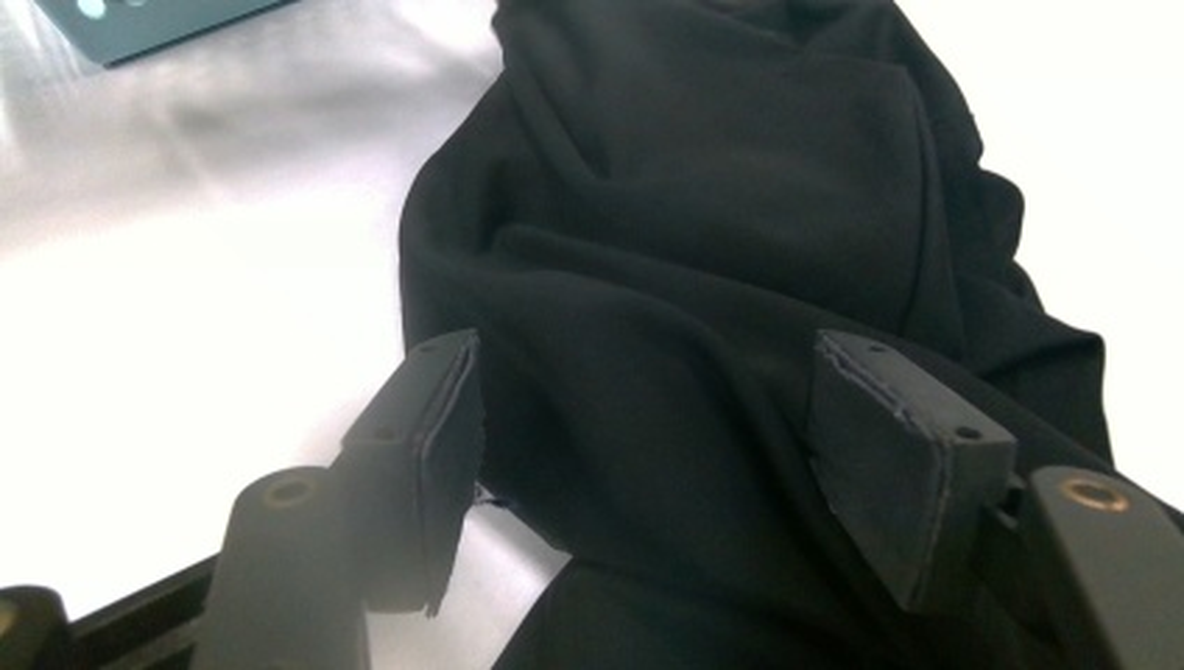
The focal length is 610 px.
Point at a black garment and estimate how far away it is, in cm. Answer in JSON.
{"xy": [705, 191], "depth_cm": 17.0}
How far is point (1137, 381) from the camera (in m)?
0.143
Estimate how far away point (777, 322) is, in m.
0.137
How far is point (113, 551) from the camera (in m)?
0.140
